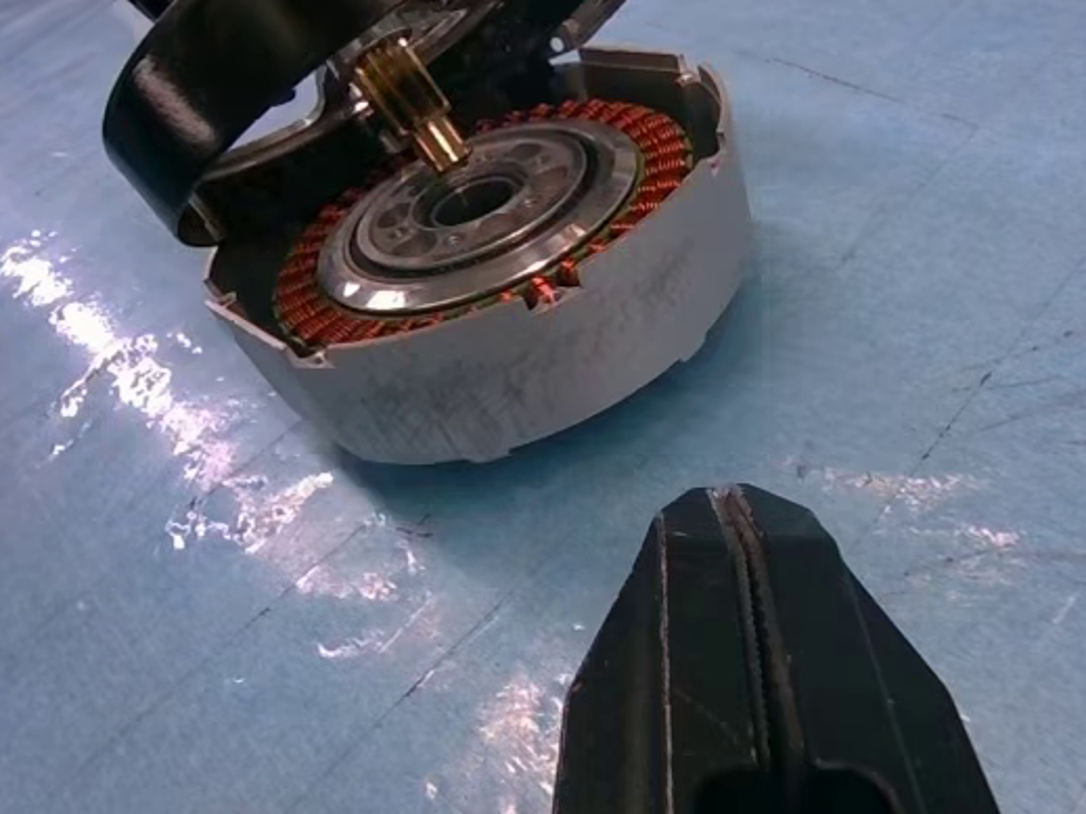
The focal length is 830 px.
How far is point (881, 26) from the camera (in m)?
0.214
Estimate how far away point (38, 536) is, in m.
0.165
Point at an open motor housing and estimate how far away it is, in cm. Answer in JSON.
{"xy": [501, 329], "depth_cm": 12.0}
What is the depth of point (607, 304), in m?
0.125
